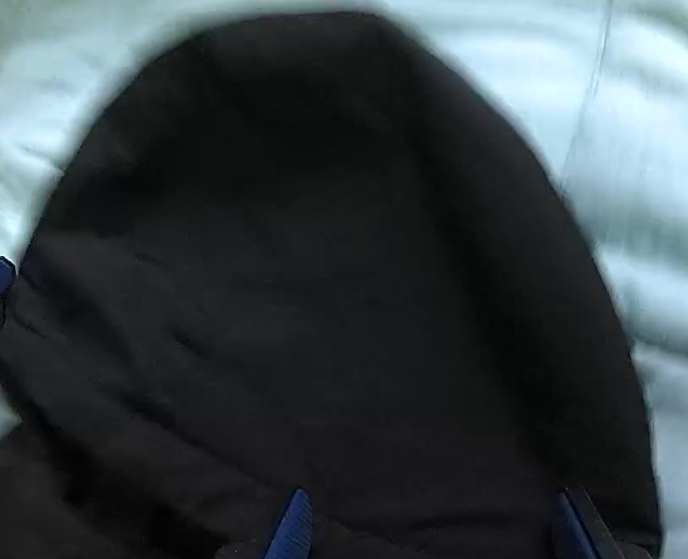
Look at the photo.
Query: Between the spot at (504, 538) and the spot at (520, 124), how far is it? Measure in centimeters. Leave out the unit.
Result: 16.5
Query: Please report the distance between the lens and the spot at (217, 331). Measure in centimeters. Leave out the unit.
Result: 17.0
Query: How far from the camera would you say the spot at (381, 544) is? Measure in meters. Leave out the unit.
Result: 0.121
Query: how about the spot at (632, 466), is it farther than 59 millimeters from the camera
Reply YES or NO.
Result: YES
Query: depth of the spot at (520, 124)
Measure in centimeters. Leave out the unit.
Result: 20.8
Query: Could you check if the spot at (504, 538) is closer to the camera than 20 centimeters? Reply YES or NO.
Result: YES
